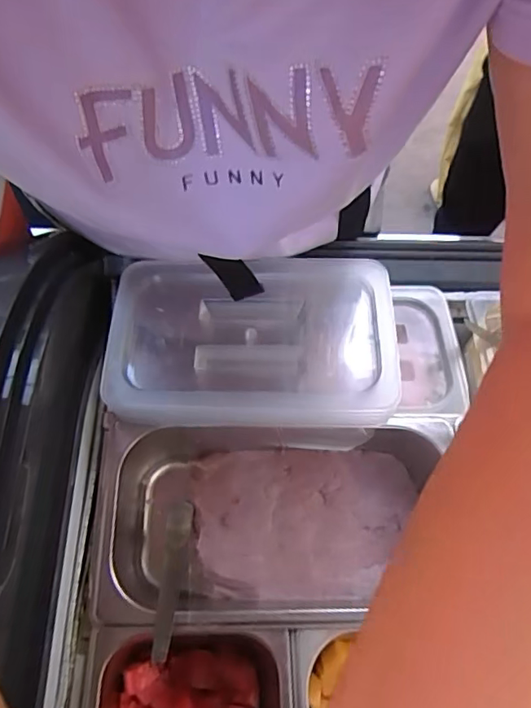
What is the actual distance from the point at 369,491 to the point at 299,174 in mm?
382

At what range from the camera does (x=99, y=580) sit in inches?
17.37

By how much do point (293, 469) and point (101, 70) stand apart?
42.6cm

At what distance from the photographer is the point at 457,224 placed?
4.148 ft

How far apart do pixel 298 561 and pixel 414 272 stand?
344mm

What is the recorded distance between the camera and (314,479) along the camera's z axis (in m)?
0.555

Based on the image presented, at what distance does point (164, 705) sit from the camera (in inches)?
18.24

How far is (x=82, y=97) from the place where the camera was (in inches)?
8.97

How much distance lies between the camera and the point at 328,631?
1.467 feet

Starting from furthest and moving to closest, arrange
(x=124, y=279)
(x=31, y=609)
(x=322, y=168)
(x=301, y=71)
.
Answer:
(x=124, y=279) > (x=31, y=609) > (x=322, y=168) > (x=301, y=71)

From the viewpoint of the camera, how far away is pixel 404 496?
56.1 centimetres

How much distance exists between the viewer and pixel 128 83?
23.2cm

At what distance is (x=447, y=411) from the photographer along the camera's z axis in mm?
546

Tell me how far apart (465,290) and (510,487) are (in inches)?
17.62

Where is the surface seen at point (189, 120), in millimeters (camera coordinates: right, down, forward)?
(-39, -119, 265)

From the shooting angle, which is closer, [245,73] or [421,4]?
[421,4]

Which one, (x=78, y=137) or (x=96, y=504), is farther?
(x=96, y=504)

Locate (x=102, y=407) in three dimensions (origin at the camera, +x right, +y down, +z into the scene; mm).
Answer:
(-161, 52, 519)

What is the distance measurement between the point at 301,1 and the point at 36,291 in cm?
32.4

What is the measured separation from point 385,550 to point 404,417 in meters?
0.134

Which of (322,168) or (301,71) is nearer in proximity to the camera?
(301,71)

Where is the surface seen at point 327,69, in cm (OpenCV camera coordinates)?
(2.6, -11.8, 21.6)

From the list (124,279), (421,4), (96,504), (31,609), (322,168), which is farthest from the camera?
(124,279)
